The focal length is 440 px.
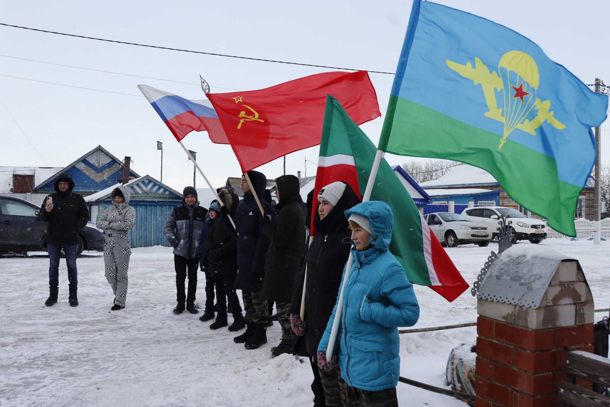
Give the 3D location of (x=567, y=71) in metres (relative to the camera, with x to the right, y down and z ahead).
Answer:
(1.63, -0.82, 2.71)

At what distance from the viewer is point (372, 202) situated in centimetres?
250

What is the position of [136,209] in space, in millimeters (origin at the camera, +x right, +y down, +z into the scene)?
(-7518, 277, 19500)

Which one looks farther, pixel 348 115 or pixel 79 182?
pixel 79 182

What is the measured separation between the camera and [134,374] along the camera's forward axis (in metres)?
4.08

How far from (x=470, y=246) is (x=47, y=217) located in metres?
17.3

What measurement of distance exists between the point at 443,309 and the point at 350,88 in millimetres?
3708

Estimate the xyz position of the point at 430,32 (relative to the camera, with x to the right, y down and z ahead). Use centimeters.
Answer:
(75, -102, 260)

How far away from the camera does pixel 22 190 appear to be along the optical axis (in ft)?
122

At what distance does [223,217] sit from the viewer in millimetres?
5680

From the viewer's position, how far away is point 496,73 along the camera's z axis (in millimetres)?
2584

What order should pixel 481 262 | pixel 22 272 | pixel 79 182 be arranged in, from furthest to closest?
pixel 79 182 > pixel 481 262 > pixel 22 272

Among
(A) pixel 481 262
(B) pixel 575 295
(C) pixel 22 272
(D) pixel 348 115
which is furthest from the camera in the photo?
(A) pixel 481 262

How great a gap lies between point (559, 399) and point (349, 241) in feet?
4.81

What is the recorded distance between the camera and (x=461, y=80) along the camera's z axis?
8.46 feet

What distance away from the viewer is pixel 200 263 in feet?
21.4

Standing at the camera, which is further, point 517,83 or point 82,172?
point 82,172

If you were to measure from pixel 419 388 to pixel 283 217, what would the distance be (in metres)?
1.98

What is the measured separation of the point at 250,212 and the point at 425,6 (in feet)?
10.2

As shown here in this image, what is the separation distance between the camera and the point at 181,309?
6625 millimetres

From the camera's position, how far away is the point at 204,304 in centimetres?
737

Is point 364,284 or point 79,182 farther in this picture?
point 79,182

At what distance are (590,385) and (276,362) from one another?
9.09 ft
